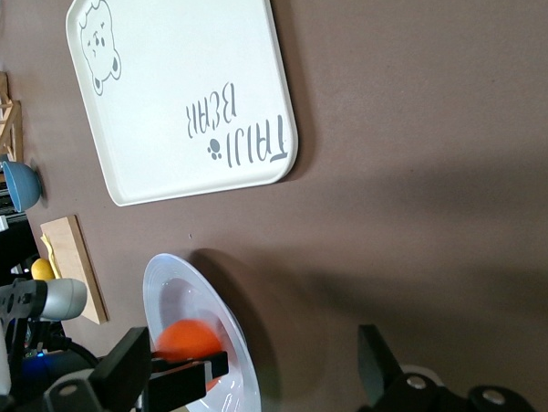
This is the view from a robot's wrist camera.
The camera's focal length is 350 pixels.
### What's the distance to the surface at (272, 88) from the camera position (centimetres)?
25.3cm from the camera.

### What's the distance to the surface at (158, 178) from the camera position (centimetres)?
41.3cm from the camera.

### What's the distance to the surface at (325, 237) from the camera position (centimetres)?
25.6cm from the camera.

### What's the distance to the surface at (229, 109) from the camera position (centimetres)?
29.3cm from the camera.

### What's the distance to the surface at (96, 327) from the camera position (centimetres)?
85.6cm from the camera.

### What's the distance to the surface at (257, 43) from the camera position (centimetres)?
25.2cm from the camera.

